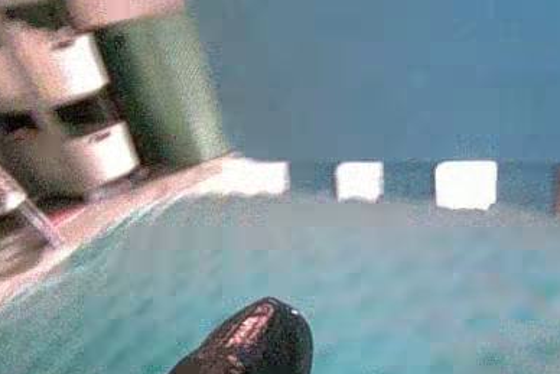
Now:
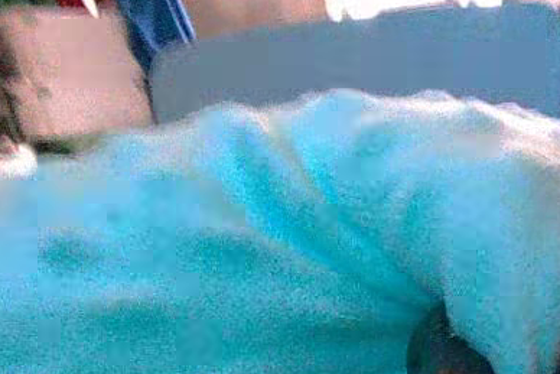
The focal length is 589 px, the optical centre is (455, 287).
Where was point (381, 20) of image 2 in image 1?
out of view
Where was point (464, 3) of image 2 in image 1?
out of view
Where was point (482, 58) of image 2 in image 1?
out of view
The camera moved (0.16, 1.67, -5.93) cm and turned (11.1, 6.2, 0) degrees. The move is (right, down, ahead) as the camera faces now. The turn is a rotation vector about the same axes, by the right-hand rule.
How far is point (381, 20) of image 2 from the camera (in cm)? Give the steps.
Match in image 1: out of view, so can't triangulate
Depth by eye ≈ 44.3 cm
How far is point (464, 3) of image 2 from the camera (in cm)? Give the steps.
Match in image 1: out of view, so can't triangulate
Depth by eye ≈ 42.3 cm
